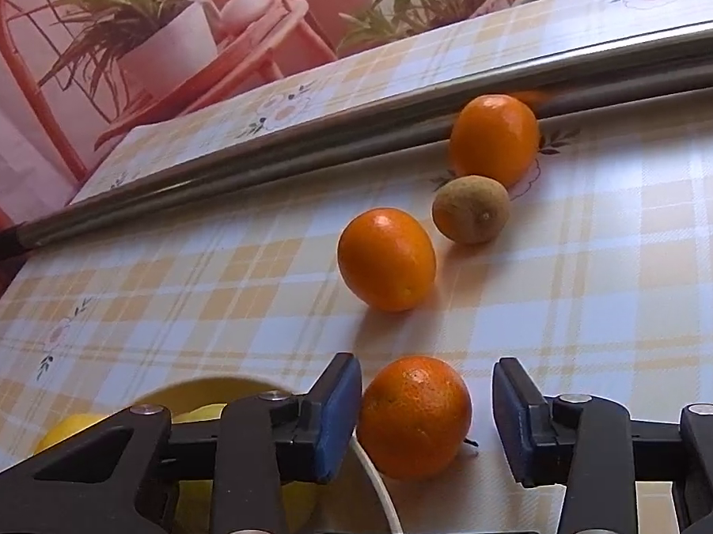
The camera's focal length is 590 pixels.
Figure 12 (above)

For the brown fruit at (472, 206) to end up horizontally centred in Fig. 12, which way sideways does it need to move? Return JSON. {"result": "left"}
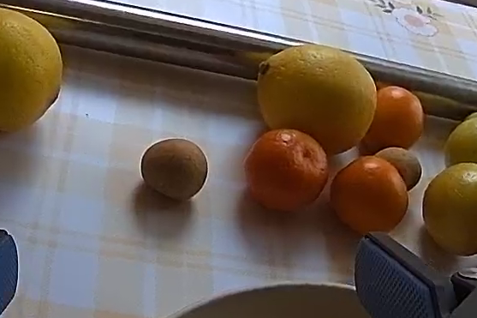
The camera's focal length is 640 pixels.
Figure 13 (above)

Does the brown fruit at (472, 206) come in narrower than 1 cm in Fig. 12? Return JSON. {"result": false}
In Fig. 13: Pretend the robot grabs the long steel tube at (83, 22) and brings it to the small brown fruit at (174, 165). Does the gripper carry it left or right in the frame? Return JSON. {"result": "right"}
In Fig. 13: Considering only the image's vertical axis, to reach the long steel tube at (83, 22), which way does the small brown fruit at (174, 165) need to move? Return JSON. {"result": "up"}
